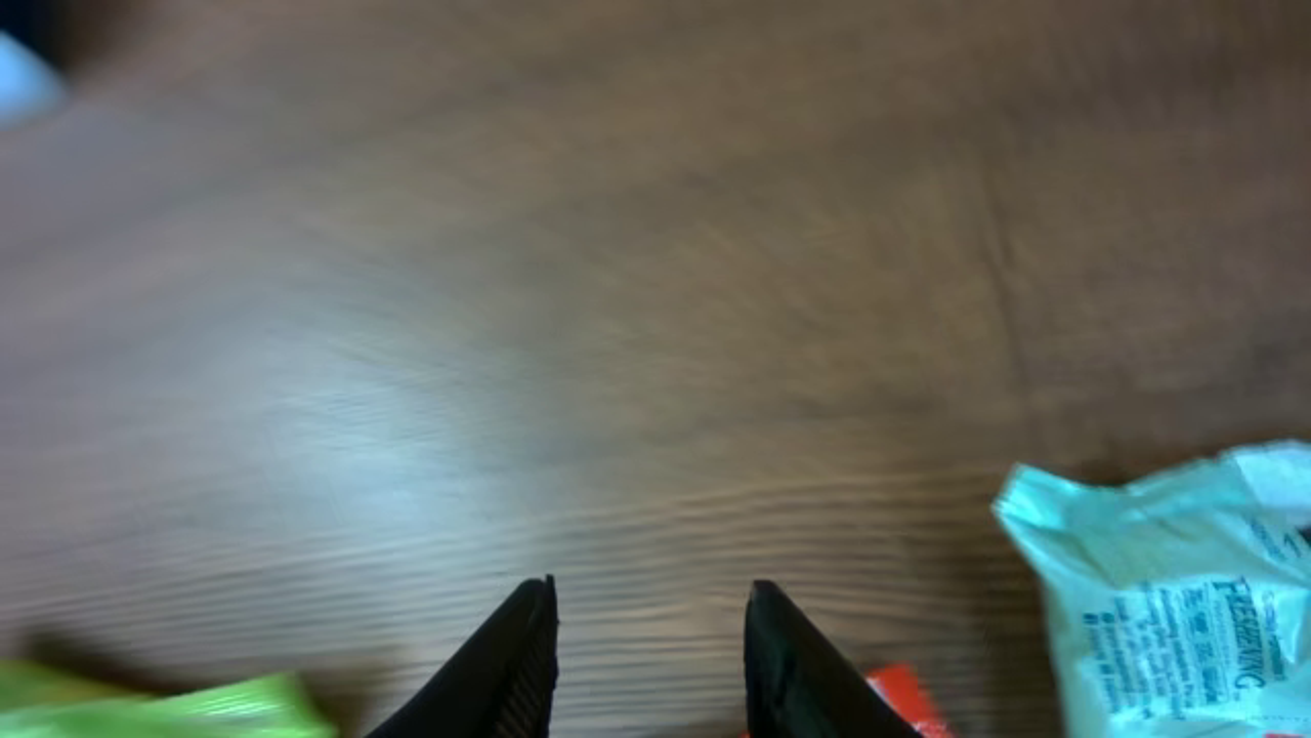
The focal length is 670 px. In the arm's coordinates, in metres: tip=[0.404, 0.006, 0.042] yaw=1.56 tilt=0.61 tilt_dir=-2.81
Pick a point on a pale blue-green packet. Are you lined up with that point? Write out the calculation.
Pale blue-green packet: at (1168, 554)
Where the gripper would land if lowered straight down: (710, 553)
Gap right in the picture ≈ 0.077 m
Gap up in the picture ≈ 0.007 m
Picture right, in the arm's axes = (cos(yaw), sin(yaw)) = (cos(1.56), sin(1.56)) = (0.011, 1.000)
Picture up, in the arm's axes = (-sin(yaw), cos(yaw)) = (-1.000, 0.011)
Move = gap right × picture right + gap up × picture up = 0.077 × (0.011, 1.000) + 0.007 × (-1.000, 0.011) = (-0.006, 0.077) m
Target = tip + move = (0.404, 0.006) + (-0.006, 0.077) = (0.398, 0.083) m
Length of the move = √((-0.006)² + 0.077²) = 0.077 m
Lined up (within 0.02 m)? 0.077 ≥ 0.02, so no
